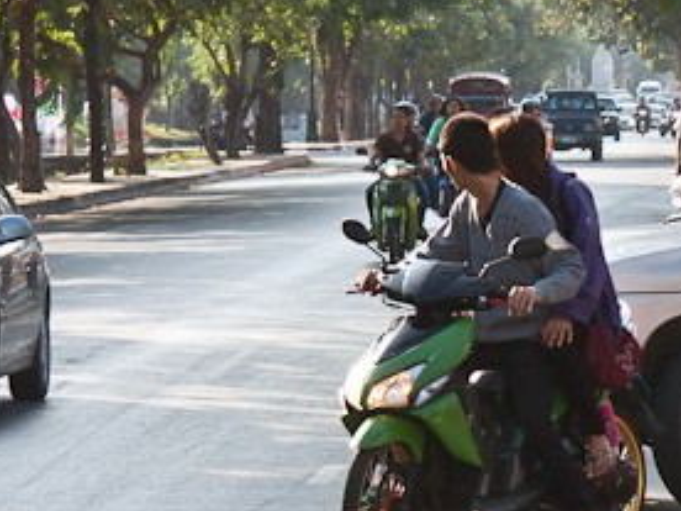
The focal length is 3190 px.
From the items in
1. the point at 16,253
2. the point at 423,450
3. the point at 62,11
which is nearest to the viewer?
the point at 423,450

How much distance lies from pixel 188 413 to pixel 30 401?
4.49 feet

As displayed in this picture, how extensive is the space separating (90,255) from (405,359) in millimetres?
24233

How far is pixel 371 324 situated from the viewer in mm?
23967

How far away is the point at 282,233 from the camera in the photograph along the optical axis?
39.7 meters

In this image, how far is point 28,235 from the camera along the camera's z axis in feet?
60.7

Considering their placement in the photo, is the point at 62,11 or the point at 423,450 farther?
the point at 62,11

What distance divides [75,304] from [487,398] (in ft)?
49.7

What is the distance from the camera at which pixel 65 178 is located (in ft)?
219

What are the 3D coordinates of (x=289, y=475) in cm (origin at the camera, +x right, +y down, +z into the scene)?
(-23, 102, 1475)

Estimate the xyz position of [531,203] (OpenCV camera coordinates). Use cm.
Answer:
(69, -19, 1156)

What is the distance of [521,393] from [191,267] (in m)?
20.6

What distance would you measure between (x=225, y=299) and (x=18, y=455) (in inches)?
449

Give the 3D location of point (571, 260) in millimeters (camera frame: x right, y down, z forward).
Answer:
(835, 18, 11514)

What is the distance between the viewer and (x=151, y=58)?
7305 cm

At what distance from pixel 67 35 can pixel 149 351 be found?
48.4 meters

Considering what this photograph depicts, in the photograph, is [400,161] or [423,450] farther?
[400,161]

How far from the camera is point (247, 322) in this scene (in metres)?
24.3

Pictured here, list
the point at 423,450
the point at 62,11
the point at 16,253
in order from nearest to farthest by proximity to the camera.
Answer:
the point at 423,450, the point at 16,253, the point at 62,11

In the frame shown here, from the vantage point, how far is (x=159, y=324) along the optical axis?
78.9ft

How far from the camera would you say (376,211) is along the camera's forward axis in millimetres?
33382

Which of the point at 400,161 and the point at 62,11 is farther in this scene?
the point at 62,11

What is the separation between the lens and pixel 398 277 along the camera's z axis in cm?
1152
